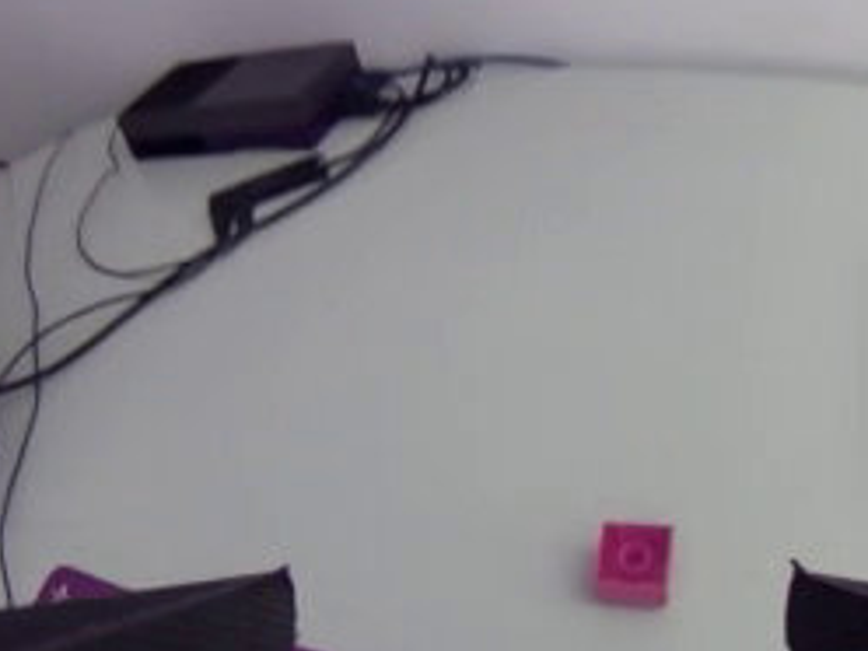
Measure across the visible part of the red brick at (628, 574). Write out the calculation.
Real size ≈ 3.9 cm
Opposite edges: (626, 608), (633, 521)
Size in the image = √((633 - 626)² + (608 - 521)²) = 87 px
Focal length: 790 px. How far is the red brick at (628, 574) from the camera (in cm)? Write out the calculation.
Depth = focal length × real size / size in the image = 790 × 3.9 / 87 = 35.4 cm
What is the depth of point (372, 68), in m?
0.759
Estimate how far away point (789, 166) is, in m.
0.545
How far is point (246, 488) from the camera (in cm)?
42.1
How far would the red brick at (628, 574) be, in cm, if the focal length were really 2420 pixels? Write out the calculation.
Depth = focal length × real size / size in the image = 2420 × 3.9 / 87 = 108.5 cm
